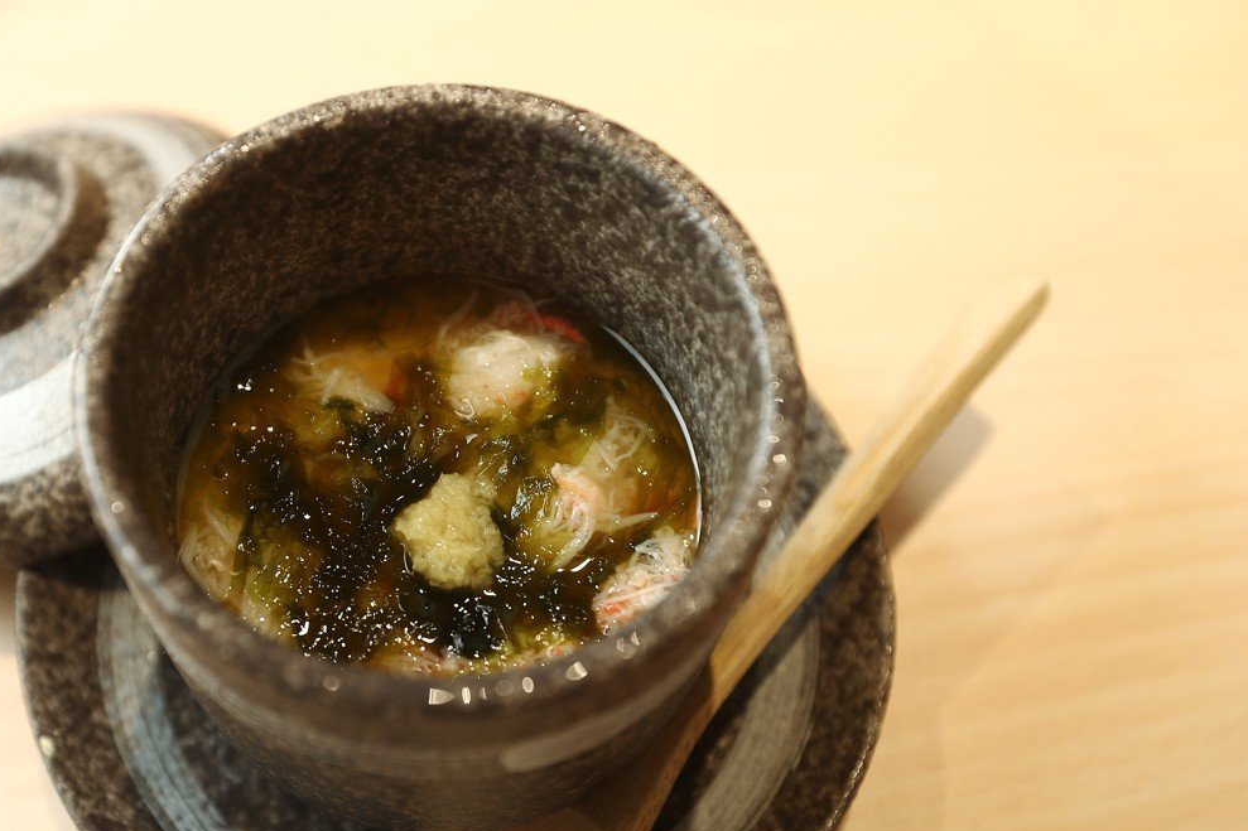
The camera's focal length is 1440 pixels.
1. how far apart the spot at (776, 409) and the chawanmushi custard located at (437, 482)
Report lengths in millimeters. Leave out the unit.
50
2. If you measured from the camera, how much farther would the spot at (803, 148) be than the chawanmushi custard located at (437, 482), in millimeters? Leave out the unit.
83
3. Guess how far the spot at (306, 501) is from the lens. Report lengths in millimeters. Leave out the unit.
184
